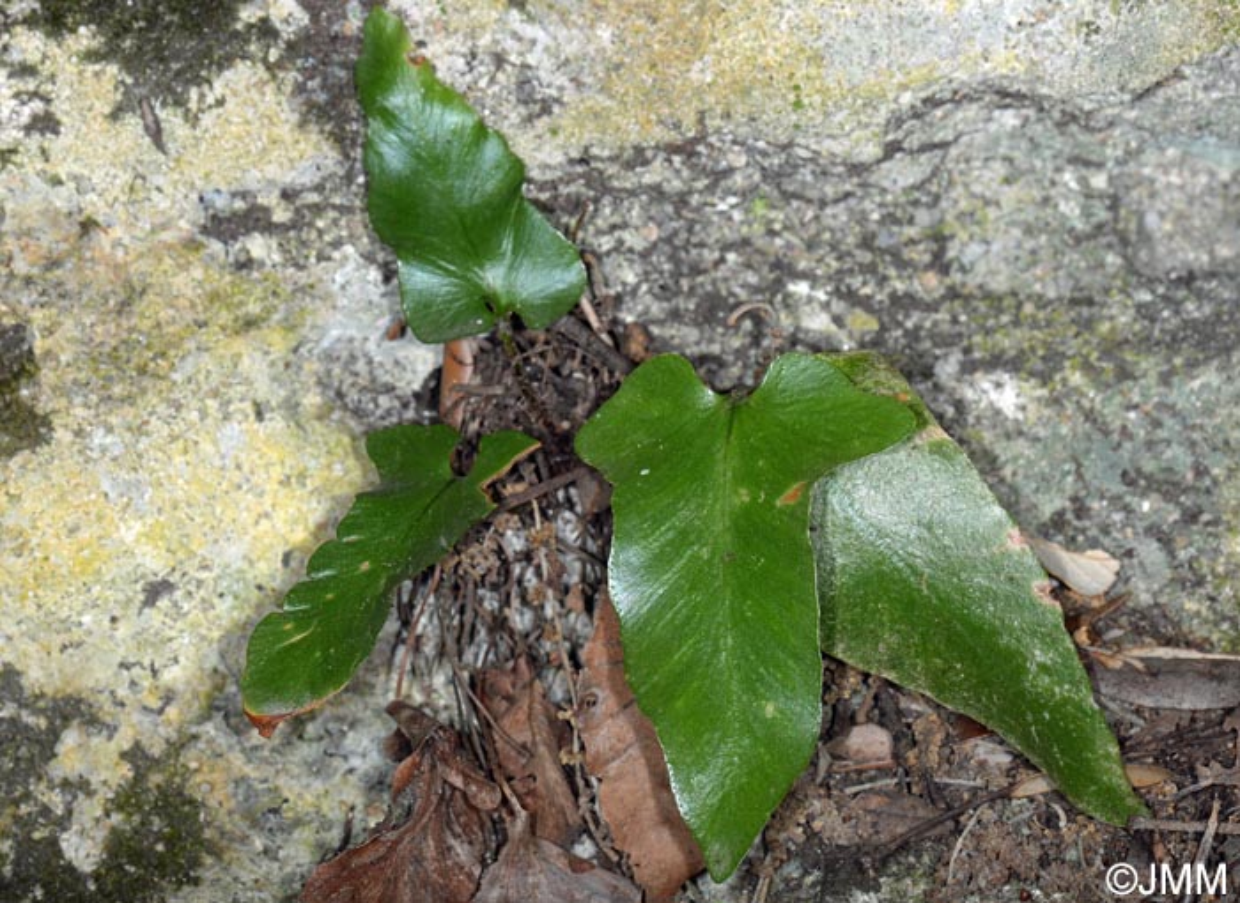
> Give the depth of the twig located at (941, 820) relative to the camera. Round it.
From the viewpoint of this photo, the twig located at (941, 820) is 38 centimetres away.
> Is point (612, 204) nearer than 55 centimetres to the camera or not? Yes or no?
yes
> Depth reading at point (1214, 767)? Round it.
From where the picture was taken, point (1214, 767) is about 37 centimetres away.
